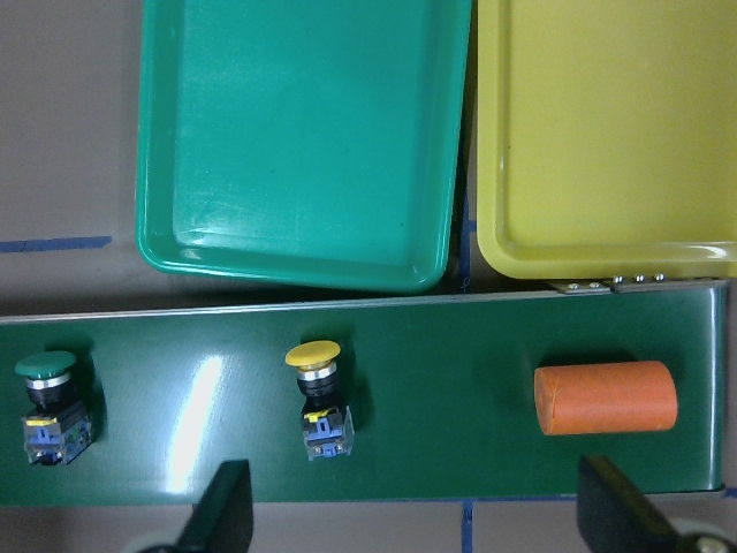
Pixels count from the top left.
How big is the gap between the gripper tips and the teal tray seen at 301,121? In centimetres, please.
=> 34.0 centimeters
How big is the gap between the gripper tips and the yellow tray seen at 607,97? In centimetres, please.
=> 37.1 centimeters
How big is the gap between the gripper tips and the green button seen at 44,365? In centimetres, please.
=> 33.6 centimeters
How big is the gap between the gripper tips and the yellow button seen at 311,354? In centimetres, please.
=> 21.7 centimeters
